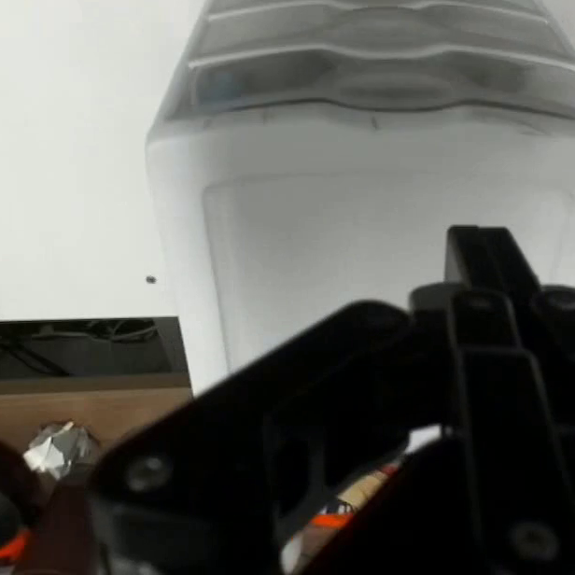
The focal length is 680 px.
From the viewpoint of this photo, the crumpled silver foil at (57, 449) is 71.6 cm away.
